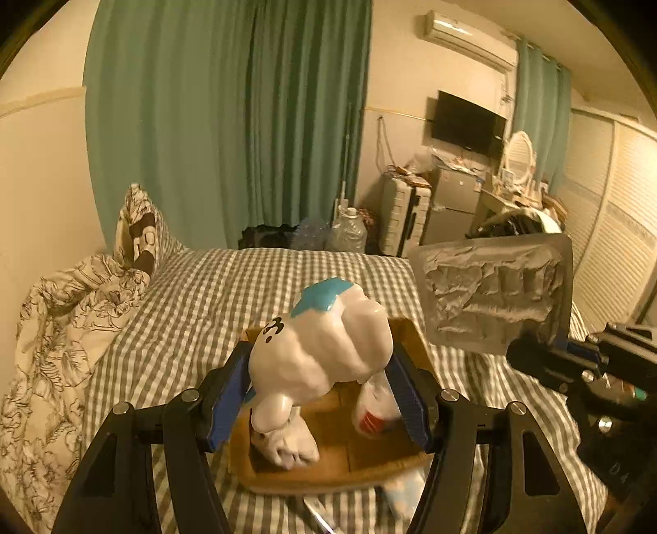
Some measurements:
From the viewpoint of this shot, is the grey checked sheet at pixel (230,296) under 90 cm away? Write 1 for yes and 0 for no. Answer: 1
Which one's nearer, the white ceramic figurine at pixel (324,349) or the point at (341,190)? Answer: Closer: the white ceramic figurine at pixel (324,349)
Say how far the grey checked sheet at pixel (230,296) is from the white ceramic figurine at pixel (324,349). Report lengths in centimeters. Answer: It comes to 42.0 cm.
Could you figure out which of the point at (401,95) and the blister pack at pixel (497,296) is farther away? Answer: The point at (401,95).
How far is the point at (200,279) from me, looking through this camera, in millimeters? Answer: 500 mm from the camera.
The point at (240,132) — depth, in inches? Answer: It's roughly 65.2 in from the lens.
